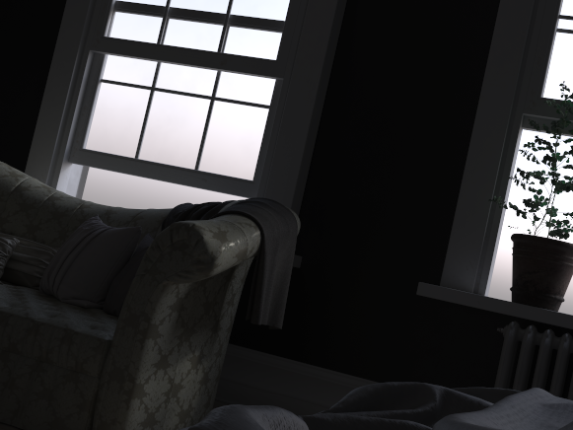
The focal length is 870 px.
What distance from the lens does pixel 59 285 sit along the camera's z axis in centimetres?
428

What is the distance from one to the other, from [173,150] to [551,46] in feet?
7.64

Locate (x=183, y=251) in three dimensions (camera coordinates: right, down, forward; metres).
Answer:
(-0.39, 0.14, 3.42)

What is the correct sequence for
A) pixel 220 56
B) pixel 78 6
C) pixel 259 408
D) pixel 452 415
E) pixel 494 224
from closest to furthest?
pixel 259 408
pixel 452 415
pixel 494 224
pixel 220 56
pixel 78 6

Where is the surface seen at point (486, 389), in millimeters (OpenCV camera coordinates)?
(451, 393, 1939)

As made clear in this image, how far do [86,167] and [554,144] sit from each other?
319 centimetres

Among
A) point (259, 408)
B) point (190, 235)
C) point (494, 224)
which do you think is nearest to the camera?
point (259, 408)

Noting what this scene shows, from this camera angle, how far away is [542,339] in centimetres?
411

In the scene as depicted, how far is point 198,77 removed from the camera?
5.43 meters

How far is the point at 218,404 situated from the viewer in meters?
4.95

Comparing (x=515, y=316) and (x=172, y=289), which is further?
(x=515, y=316)

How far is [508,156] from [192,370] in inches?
78.5

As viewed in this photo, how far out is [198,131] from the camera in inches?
212

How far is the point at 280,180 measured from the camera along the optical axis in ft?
16.4

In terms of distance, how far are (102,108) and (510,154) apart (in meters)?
2.62

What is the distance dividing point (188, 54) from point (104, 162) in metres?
0.86

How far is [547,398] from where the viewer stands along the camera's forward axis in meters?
1.85

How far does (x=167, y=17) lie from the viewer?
5.51 meters

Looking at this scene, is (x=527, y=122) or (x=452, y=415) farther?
(x=527, y=122)

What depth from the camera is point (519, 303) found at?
14.0ft

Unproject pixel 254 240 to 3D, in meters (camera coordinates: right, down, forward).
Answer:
(-0.13, 0.10, 3.63)

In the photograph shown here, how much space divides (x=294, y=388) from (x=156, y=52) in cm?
221

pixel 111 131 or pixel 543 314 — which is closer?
pixel 543 314
